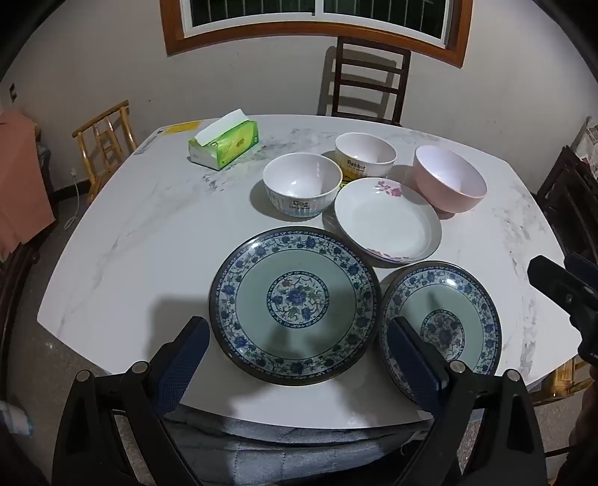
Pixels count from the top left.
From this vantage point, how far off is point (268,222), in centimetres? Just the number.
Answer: 34.2
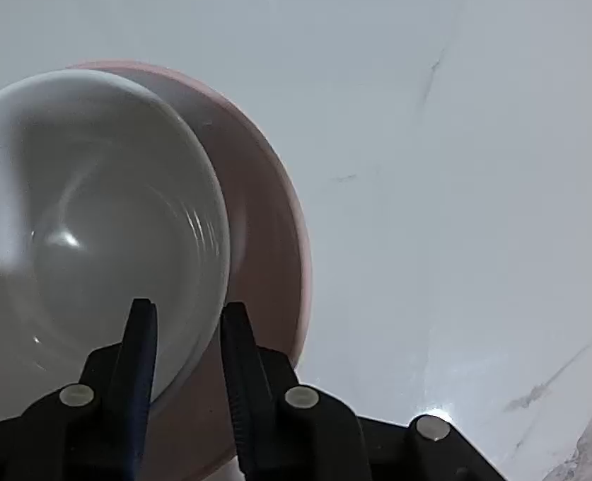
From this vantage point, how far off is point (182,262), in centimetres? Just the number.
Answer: 15.5
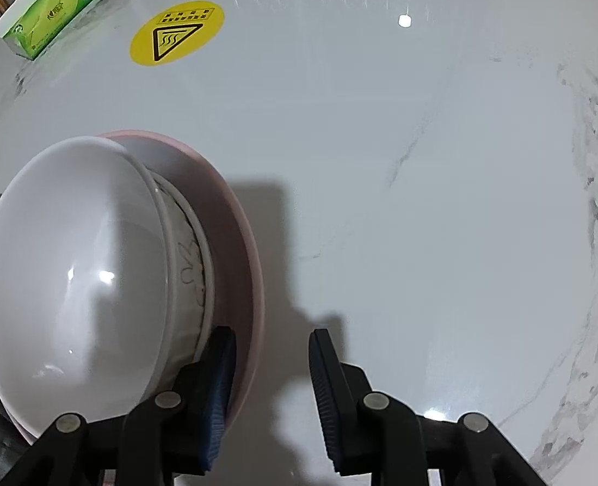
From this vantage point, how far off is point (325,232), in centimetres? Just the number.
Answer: 18.9
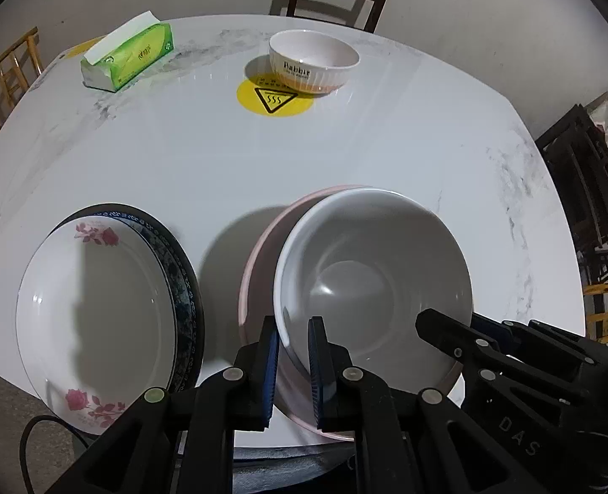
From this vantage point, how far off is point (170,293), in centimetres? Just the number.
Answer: 16.0
